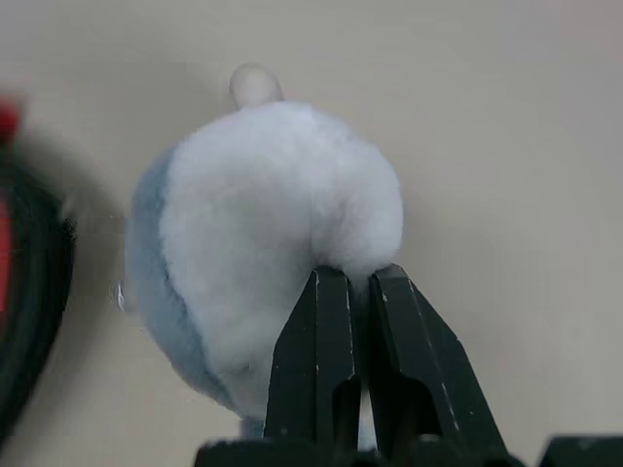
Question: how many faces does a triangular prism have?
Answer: five faces

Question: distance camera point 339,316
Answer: about 7.0 cm

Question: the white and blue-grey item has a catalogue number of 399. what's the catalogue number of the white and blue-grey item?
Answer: its catalogue number is 399.

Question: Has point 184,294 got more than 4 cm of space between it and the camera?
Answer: yes

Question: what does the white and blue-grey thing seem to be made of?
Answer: soft plush fabric

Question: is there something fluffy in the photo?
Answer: yes, there's a fluffy thing near the middle.

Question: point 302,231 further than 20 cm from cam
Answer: no

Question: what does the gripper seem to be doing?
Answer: grabbing a soft toy-like thing

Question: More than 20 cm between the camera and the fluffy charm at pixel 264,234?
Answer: no

